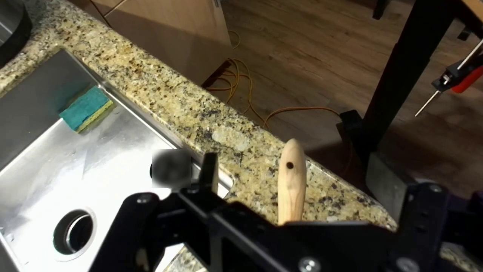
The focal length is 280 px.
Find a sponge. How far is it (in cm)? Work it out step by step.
Pixel: (93, 103)
Edges: (68, 124), (104, 93)
Size in the image = sqrt((104 - 68)^2 + (124 - 93)^2) = 48 px
True size: about 11.1 cm
Distance from the camera = focal length * true size / size in the image = 280 * 11.1 / 48 = 64.8 cm
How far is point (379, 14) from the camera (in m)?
1.565
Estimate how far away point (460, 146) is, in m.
1.209
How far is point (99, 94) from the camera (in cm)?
69.5
